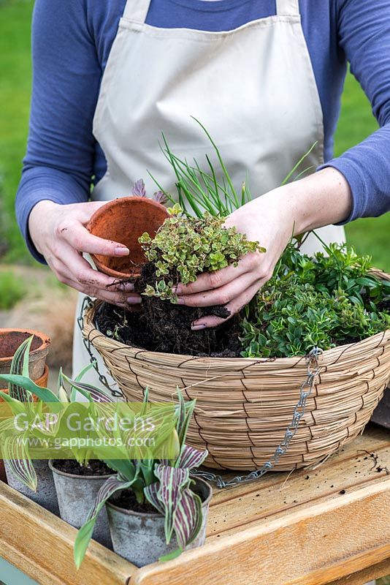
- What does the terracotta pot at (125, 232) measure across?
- about 9.6 centimetres
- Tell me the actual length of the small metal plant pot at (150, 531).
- about 9.1 centimetres
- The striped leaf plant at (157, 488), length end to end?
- about 18.3 centimetres
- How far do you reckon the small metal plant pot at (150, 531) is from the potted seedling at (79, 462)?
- about 11.6 centimetres
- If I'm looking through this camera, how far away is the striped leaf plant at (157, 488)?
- about 103.2 centimetres
